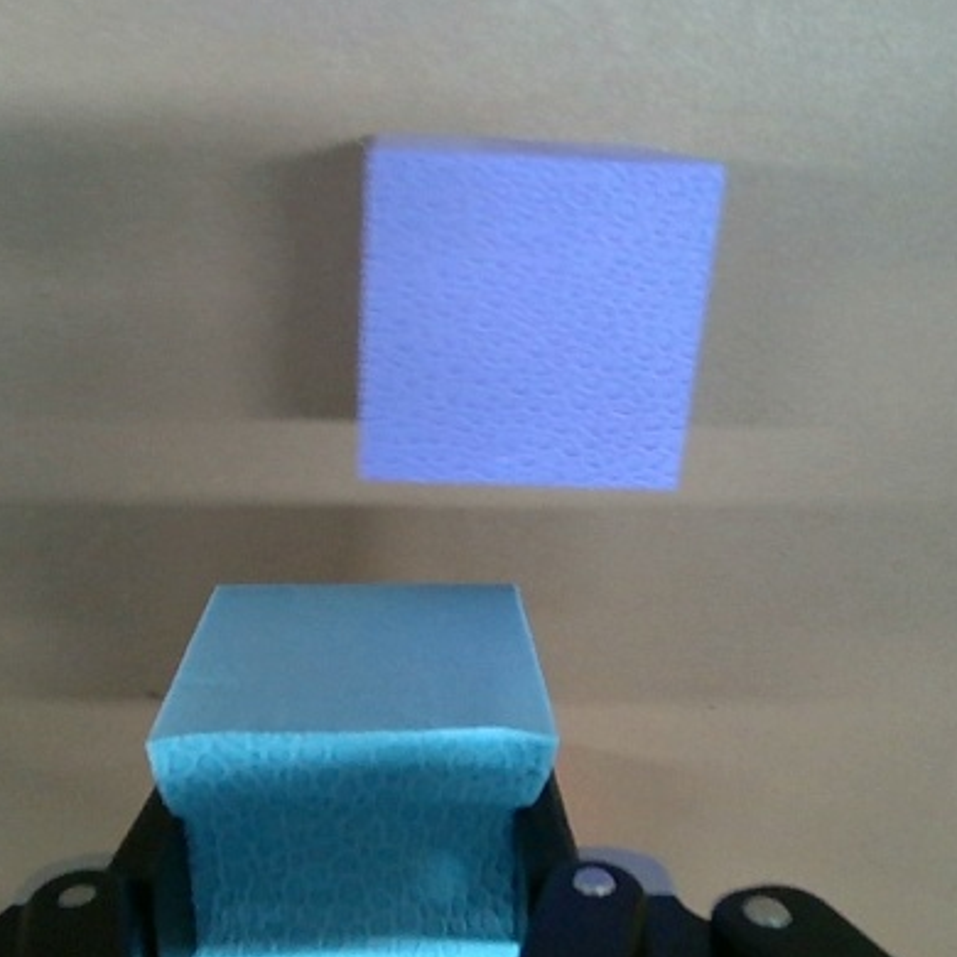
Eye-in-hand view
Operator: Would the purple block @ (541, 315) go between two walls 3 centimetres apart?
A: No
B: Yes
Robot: A: No
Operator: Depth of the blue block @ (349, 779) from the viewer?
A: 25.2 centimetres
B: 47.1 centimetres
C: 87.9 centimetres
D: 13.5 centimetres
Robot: D: 13.5 centimetres
